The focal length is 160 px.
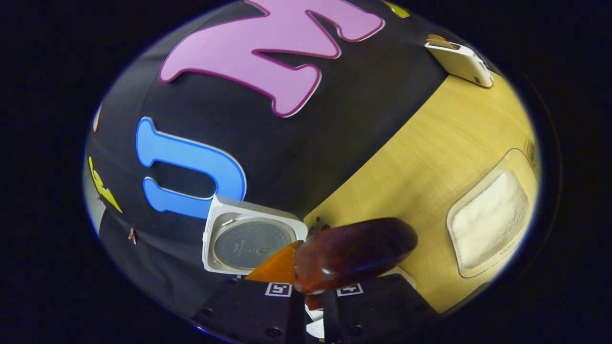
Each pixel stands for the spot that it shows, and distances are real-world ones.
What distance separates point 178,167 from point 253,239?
0.792ft

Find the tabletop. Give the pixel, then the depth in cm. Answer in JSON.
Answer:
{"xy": [430, 153], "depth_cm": 31.4}

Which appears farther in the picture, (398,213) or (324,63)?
(398,213)

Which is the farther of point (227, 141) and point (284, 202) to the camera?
point (284, 202)

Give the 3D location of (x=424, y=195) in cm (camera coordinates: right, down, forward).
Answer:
(29.4, 5.3, 30.0)

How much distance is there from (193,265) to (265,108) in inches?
34.00

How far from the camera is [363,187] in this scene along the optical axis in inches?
19.16

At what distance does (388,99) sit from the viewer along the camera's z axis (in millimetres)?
283

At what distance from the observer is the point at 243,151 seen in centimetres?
28.5

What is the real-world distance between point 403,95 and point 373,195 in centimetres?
34.5

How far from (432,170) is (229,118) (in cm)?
47.5

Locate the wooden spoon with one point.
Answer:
[354, 253]

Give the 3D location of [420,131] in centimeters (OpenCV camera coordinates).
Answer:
(34.4, -15.8, 35.2)

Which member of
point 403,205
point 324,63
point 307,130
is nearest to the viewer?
point 324,63

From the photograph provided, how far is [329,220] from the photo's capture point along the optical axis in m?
0.562

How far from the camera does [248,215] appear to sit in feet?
0.831

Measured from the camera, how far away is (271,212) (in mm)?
277

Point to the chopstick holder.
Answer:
(461, 62)

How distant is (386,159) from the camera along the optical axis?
447 mm

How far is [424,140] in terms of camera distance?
33.7 centimetres
